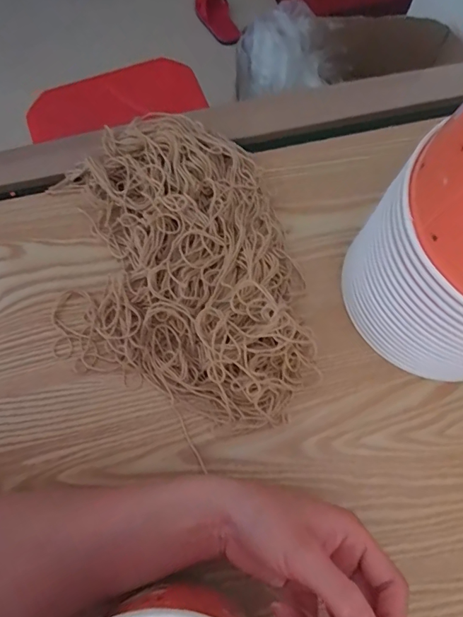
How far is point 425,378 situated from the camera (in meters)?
0.372

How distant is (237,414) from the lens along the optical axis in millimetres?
353

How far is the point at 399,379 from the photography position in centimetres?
37.1

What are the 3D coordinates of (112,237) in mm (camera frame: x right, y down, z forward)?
(-115, -68, 399)

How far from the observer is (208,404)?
1.167ft

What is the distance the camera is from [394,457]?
1.157 feet

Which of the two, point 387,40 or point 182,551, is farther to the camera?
point 387,40

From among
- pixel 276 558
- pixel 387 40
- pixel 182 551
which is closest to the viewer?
pixel 276 558

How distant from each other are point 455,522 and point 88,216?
406 millimetres

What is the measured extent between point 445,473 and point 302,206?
0.260m

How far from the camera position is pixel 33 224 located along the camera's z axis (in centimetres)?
40.9

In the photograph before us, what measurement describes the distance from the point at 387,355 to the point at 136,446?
0.739 ft

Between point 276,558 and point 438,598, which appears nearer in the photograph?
point 276,558

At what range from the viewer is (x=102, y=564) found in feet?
0.913

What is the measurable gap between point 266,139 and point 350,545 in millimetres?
383

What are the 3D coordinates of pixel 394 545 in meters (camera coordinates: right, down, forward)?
(0.122, 0.179, 0.332)

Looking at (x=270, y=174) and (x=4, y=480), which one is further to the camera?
(x=270, y=174)

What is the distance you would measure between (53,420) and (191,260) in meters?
0.179

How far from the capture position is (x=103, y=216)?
393 mm

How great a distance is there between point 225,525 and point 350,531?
0.249 feet

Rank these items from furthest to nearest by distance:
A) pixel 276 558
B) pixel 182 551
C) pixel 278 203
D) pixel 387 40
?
pixel 387 40
pixel 278 203
pixel 182 551
pixel 276 558

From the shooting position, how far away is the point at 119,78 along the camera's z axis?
721 mm

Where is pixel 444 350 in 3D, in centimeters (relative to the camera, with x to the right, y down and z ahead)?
(16.6, 3.3, 34.9)
